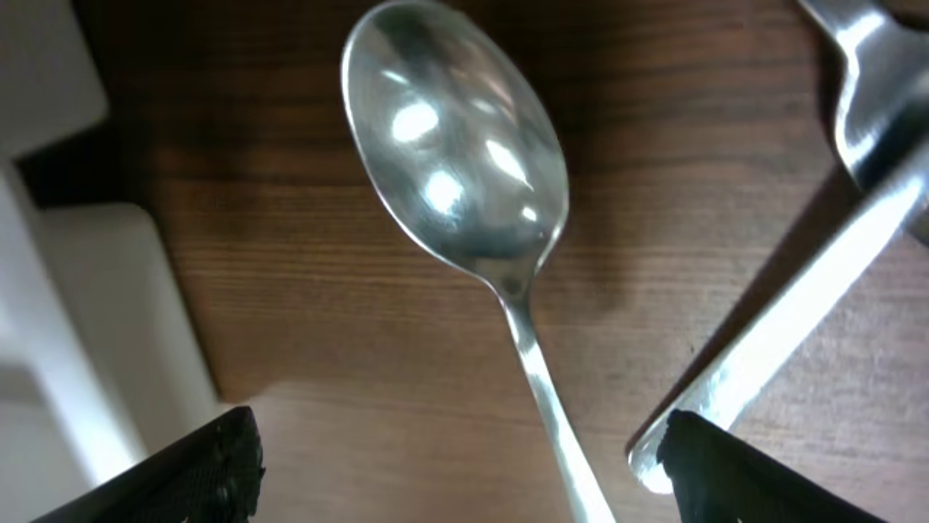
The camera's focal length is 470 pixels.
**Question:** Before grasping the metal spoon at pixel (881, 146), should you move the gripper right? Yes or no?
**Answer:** Yes

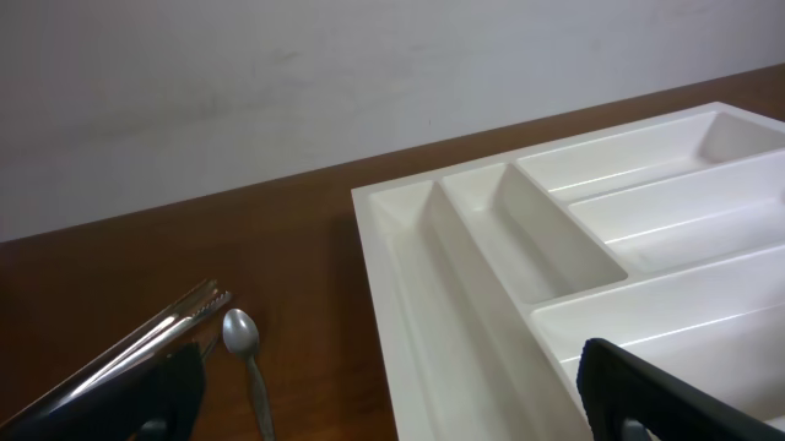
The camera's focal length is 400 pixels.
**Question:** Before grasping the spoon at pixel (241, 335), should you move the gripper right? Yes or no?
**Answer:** No

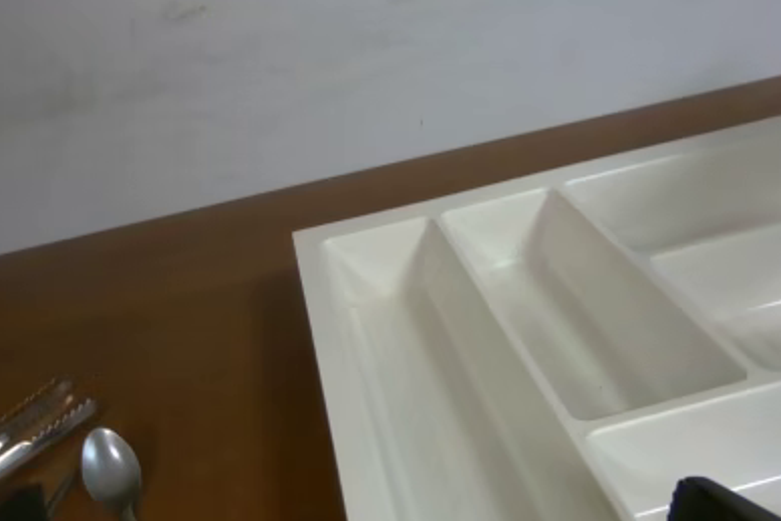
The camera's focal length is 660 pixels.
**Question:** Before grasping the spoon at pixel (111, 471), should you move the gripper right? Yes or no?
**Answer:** No

